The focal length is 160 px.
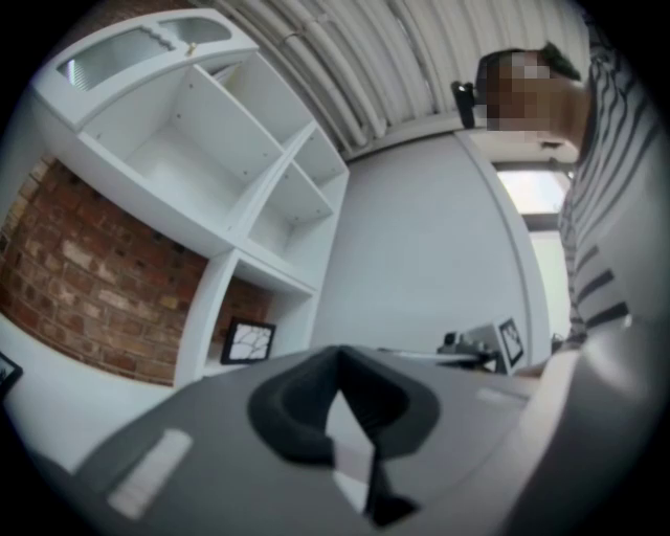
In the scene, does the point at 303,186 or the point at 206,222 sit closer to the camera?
the point at 206,222

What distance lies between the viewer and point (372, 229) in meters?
0.948

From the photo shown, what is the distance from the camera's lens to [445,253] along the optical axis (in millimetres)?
665

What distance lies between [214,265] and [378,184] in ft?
3.841

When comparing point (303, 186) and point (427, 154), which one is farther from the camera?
point (427, 154)

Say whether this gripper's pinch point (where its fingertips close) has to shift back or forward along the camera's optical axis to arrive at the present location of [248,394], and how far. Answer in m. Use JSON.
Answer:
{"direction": "back", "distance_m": 0.067}

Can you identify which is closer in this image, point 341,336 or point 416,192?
point 341,336

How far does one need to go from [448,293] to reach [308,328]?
58.5 cm

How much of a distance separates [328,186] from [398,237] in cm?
46.2

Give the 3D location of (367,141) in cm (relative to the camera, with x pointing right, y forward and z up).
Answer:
(26.3, 111.7, 106.7)

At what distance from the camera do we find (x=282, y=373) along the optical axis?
0.067 metres

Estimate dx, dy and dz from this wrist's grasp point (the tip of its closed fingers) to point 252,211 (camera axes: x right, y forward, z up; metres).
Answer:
(-0.198, 0.213, 0.180)

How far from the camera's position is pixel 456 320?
531mm

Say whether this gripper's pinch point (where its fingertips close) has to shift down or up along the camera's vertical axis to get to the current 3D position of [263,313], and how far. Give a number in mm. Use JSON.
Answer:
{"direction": "down", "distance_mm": 150}

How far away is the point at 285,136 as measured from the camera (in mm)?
589

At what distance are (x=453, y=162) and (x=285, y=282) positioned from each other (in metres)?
1.316

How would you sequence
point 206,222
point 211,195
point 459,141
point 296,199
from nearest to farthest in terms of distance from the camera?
1. point 206,222
2. point 211,195
3. point 296,199
4. point 459,141

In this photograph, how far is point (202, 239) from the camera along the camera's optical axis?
28.9 cm

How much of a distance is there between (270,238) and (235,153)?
346 mm

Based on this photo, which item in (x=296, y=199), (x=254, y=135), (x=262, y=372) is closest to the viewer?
(x=262, y=372)

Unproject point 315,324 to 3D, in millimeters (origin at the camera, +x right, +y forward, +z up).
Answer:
(-119, 856, -318)

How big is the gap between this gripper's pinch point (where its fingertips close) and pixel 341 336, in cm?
70.5

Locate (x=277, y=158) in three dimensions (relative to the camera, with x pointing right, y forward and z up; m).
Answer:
(-0.178, 0.406, 0.331)

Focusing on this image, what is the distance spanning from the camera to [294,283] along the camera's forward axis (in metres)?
0.423

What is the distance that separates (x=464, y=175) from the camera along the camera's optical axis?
2.510 feet

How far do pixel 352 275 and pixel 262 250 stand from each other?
0.599m

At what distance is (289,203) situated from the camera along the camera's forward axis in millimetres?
604
